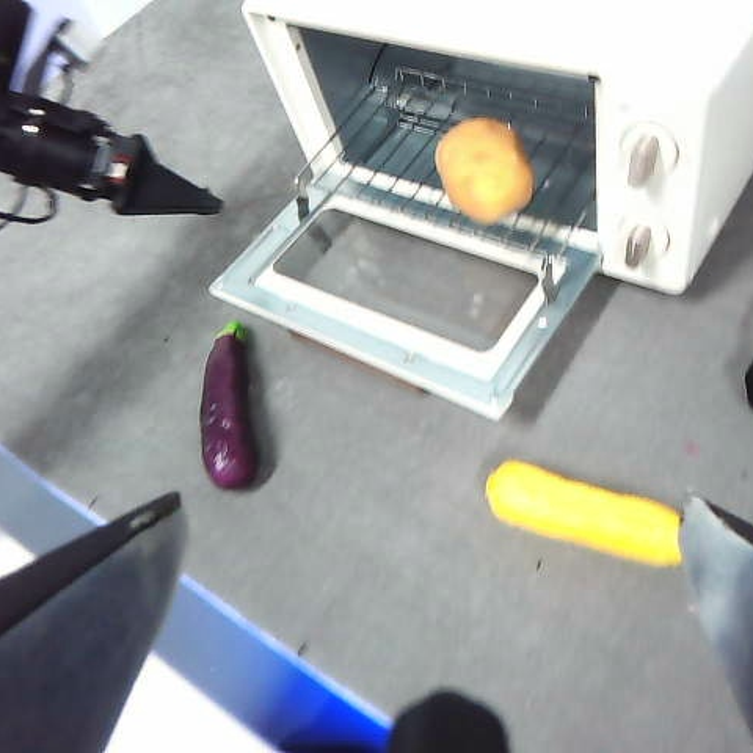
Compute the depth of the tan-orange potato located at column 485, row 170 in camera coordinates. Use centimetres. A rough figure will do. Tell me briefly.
I'd estimate 48 cm.
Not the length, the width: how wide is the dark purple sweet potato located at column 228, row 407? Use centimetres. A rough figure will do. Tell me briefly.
Something like 4 cm.
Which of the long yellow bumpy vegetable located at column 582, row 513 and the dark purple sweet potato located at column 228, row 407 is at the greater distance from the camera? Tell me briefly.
The dark purple sweet potato sits farther back.
